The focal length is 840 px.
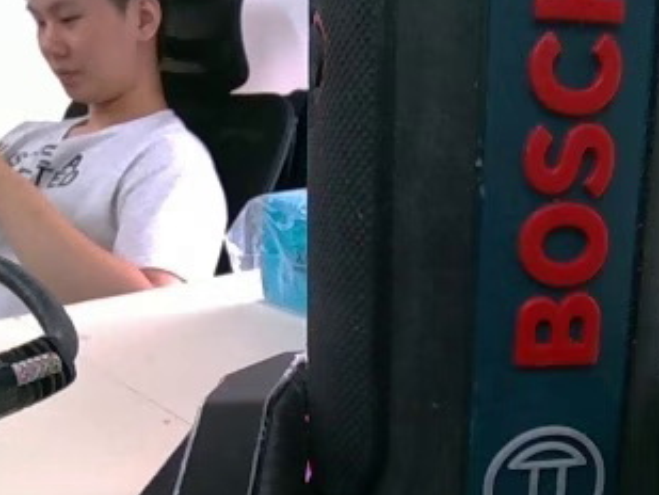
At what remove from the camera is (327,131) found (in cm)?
7.6

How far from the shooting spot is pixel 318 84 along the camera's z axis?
0.077 meters

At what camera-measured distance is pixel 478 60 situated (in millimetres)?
67

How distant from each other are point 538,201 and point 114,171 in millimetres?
1048

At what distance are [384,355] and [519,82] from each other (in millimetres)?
25

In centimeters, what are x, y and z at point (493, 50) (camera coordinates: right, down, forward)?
(1.3, -1.5, 6.7)

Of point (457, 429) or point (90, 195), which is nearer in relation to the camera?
point (457, 429)

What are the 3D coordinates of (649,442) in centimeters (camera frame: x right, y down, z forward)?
(2.9, 1.8, 7.4)

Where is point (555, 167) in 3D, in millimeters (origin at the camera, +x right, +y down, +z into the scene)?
(18, -6, 68)

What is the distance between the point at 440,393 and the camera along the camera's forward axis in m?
0.071

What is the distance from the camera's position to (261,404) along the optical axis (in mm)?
81

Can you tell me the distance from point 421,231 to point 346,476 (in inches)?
0.95

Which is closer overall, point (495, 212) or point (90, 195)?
point (495, 212)

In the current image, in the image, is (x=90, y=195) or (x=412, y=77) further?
(x=90, y=195)

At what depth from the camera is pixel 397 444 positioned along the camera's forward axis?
2.87 inches

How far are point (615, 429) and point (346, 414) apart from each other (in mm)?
24

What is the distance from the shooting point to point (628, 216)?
0.069 m

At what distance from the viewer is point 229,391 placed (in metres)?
0.084

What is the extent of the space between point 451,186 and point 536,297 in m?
0.012

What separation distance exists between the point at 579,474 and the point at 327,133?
37 millimetres

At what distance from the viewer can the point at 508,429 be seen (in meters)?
0.070
